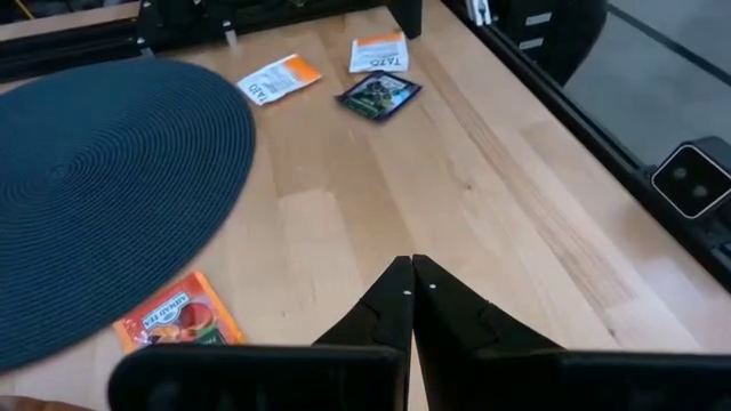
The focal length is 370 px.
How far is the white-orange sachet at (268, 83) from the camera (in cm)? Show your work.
Real span ≈ 8.5 cm
Edges: (245, 95), (310, 64)
Span in the image = sqrt((310 - 245)^2 + (95 - 64)^2) = 72 px
Depth = focal length * real span / span in the image = 370 * 8.5 / 72 = 43.7 cm
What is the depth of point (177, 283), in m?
0.270
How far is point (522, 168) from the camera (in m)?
0.322
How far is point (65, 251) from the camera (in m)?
0.294
